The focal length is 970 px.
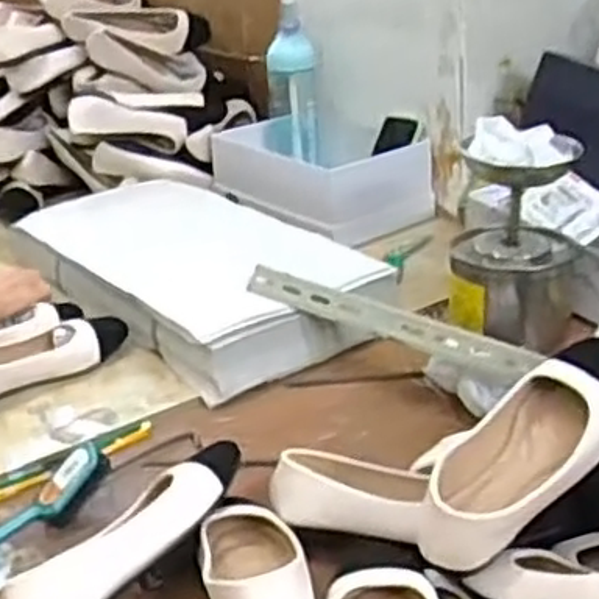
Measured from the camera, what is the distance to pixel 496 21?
1396 mm

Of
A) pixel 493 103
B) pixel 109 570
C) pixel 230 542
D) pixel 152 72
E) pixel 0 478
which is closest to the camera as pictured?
pixel 109 570

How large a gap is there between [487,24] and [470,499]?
83.9cm

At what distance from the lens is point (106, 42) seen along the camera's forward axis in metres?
1.570

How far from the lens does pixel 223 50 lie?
6.156 feet

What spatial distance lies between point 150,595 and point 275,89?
0.988 m

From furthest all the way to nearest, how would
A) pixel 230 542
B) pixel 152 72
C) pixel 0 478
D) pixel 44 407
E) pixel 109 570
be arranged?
pixel 152 72
pixel 44 407
pixel 0 478
pixel 230 542
pixel 109 570

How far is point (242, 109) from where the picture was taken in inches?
71.69

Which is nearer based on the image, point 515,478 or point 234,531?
point 515,478

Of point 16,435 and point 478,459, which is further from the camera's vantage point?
point 16,435

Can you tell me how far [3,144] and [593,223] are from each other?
3.072 ft

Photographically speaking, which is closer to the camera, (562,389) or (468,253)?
(562,389)

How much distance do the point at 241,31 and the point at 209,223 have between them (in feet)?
2.117

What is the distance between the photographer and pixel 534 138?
3.499 ft

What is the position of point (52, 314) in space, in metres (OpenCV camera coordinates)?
(-0.297, 0.018, 1.148)

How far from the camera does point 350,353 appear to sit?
1.105 m

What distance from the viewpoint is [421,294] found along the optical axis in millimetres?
1257

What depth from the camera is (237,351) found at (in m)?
0.999

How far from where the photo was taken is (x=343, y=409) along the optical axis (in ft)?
3.281

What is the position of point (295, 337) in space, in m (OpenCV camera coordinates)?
(-0.005, 0.042, 1.055)

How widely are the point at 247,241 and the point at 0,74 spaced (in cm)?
56.5

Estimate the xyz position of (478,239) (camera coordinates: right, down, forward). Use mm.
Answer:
(203, -68, 1119)

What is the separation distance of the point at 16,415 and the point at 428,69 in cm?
78.4
